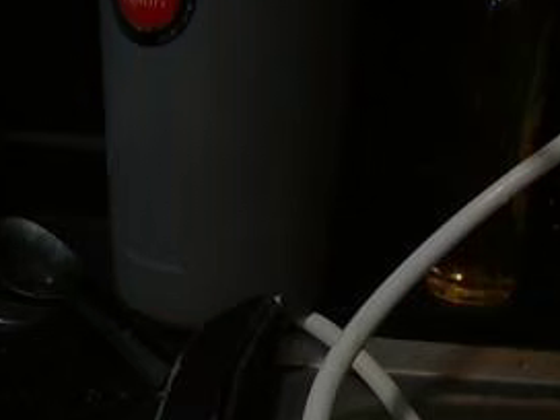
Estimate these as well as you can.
distance from camera to point 17,287 (millimetres):
428
camera depth of point 231,176 (millimetres):
377
point 227,213 z distance from camera (millimetres):
383
point 132,190 to point 227,213 straight line (millimetres):
46
point 281,243 to point 231,176 straight line (millimetres):
43
point 132,190 depth estimate (millimetres):
395
